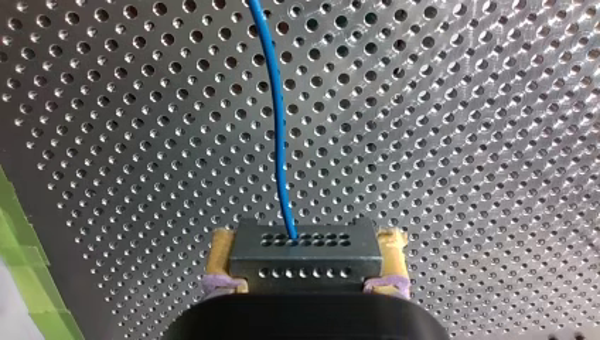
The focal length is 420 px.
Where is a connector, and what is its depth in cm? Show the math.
Pixel: (304, 255)
Edge pixels: (229, 255), (381, 255)
Size in pixels = 381 − 229 = 152 px
True size ≈ 3.9 cm
Distance = focal length × true size / size in pixels = 420 × 3.9 / 152 = 10.8 cm
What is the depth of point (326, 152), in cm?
35.2
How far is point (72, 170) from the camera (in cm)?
35.4
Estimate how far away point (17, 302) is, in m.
0.44
